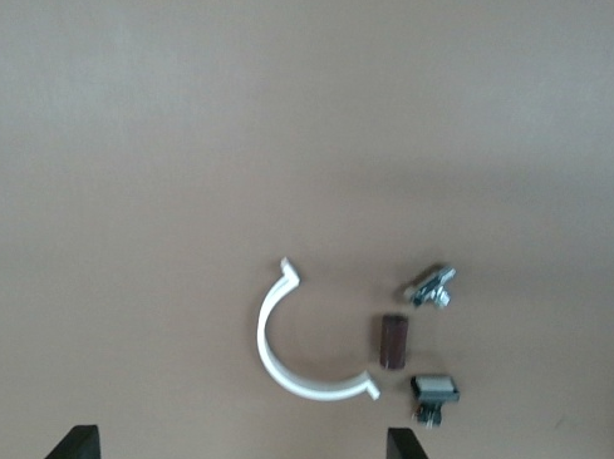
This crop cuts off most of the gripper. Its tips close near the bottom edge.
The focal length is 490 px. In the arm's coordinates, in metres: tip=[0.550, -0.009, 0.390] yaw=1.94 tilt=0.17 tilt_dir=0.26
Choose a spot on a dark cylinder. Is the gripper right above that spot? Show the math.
Dark cylinder: at (393, 322)
Spot straight below the gripper: (270, 235)
Error right in the image ≈ 0.139 m
Error up in the image ≈ -0.102 m
Image right, in the arm's axes = (cos(yaw), sin(yaw)) = (cos(1.94), sin(1.94)) = (-0.361, 0.933)
Image up, in the arm's axes = (-sin(yaw), cos(yaw)) = (-0.933, -0.361)
Move = error right × image right + error up × image up = 0.139 × (-0.361, 0.933) + (-0.102) × (-0.933, -0.361) = (0.045, 0.167) m
Target = tip + move = (0.550, -0.009) + (0.045, 0.167) = (0.595, 0.158) m
Length of the move = √(0.045² + 0.167²) = 0.173 m
Lined up (within 0.02 m)? 0.173 ≥ 0.02, so no
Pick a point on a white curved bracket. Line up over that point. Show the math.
White curved bracket: at (313, 390)
Spot straight below the gripper: (270, 235)
Error right in the image ≈ 0.047 m
Error up in the image ≈ -0.189 m
Image right, in the arm's axes = (cos(yaw), sin(yaw)) = (cos(1.94), sin(1.94)) = (-0.361, 0.933)
Image up, in the arm's axes = (-sin(yaw), cos(yaw)) = (-0.933, -0.361)
Move = error right × image right + error up × image up = 0.047 × (-0.361, 0.933) + (-0.189) × (-0.933, -0.361) = (0.159, 0.112) m
Target = tip + move = (0.550, -0.009) + (0.159, 0.112) = (0.709, 0.103) m
Length of the move = √(0.159² + 0.112²) = 0.194 m
Lined up before the move (within 0.02 m)? 0.194 ≥ 0.02, so no
